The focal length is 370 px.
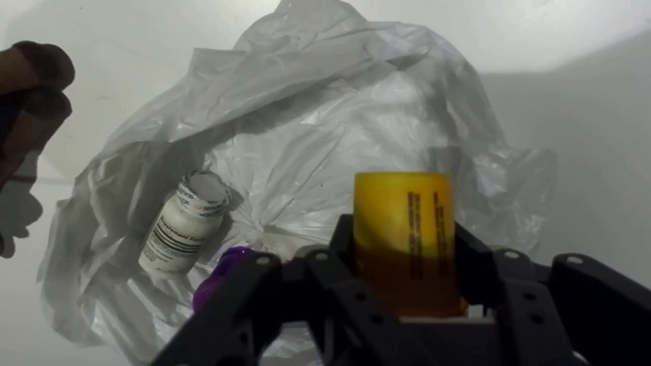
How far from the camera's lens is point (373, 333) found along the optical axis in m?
0.082

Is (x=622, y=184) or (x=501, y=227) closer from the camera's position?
(x=501, y=227)

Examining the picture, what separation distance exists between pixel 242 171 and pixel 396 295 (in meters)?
0.192

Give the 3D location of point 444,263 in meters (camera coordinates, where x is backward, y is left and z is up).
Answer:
(-0.139, -0.044, -0.029)

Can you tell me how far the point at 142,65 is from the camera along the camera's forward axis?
0.282m

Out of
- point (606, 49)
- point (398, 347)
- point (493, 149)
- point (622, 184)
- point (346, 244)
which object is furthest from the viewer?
point (622, 184)

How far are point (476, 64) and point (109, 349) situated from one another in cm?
45.2

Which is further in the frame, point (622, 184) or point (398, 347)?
point (622, 184)

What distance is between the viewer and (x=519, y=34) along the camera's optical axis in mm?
243

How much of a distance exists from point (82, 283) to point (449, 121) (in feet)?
0.879

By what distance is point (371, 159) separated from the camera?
0.277 metres

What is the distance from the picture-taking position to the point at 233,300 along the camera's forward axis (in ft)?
0.330

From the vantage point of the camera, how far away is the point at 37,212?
34.5 centimetres

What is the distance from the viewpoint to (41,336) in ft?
1.345

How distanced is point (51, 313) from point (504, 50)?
1.140 ft

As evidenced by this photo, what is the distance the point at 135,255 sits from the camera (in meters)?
0.299

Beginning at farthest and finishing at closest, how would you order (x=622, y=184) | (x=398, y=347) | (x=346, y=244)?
(x=622, y=184)
(x=346, y=244)
(x=398, y=347)

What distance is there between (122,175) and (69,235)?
0.170ft

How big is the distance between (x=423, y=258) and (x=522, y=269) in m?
0.032

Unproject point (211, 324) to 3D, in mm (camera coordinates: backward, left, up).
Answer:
(-92, 28, -34)

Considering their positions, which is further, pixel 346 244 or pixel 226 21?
pixel 226 21

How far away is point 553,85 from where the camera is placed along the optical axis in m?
0.251

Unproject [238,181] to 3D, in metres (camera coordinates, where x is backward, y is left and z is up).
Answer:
(-0.299, 0.071, 0.003)
